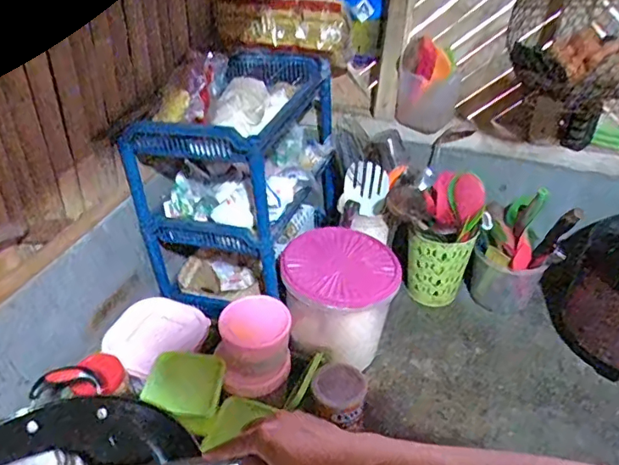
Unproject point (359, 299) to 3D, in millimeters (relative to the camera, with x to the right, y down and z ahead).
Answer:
(84, 113, 885)

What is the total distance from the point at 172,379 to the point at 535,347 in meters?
0.683

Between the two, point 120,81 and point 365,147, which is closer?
point 120,81

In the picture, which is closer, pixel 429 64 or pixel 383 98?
pixel 429 64

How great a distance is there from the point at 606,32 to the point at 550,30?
0.122 m

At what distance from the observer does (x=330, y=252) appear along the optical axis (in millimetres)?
939

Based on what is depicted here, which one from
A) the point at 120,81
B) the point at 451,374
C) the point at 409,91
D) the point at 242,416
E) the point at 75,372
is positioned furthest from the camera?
the point at 409,91

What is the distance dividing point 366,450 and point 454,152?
75.3 cm

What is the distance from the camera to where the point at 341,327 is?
88.6 cm

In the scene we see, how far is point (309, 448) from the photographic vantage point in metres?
0.450

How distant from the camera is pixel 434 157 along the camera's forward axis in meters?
1.112

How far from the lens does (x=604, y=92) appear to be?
2.956ft

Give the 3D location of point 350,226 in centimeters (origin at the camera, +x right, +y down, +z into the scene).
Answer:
(8.0, -1.1, 102.6)

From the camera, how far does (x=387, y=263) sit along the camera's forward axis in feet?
3.033

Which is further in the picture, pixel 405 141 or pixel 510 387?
pixel 405 141

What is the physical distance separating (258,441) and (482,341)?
69.0 centimetres

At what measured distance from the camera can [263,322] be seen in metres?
0.833

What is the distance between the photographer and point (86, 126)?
2.655 feet

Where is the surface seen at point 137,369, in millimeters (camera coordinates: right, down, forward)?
(-283, 226, 872)

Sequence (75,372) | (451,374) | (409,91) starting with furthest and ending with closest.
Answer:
(409,91) > (451,374) > (75,372)

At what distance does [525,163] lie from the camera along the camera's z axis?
3.397 feet

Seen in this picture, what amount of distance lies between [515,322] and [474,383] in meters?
0.194

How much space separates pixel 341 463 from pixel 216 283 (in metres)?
0.714
